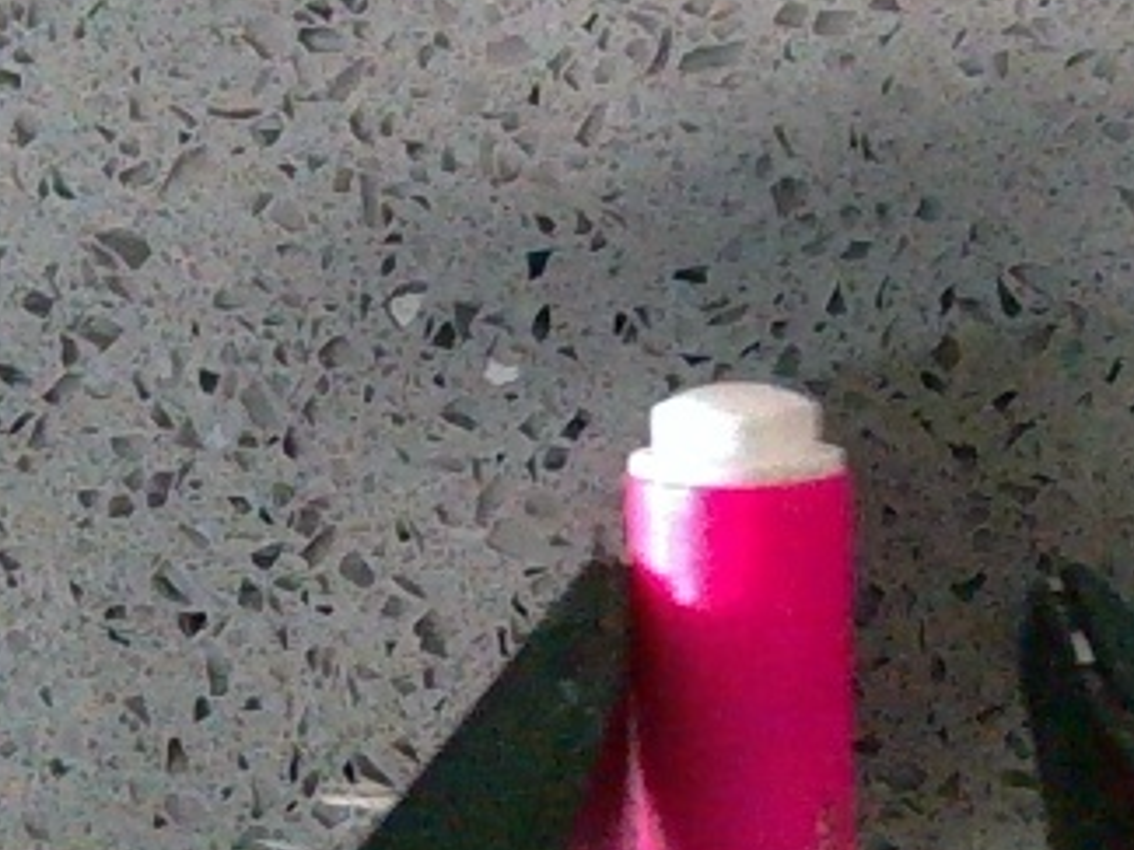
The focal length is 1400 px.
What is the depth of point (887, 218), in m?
0.10
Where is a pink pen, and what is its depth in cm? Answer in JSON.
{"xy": [736, 491], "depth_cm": 8.6}
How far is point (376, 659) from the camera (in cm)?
10.8
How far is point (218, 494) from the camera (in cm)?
11.0
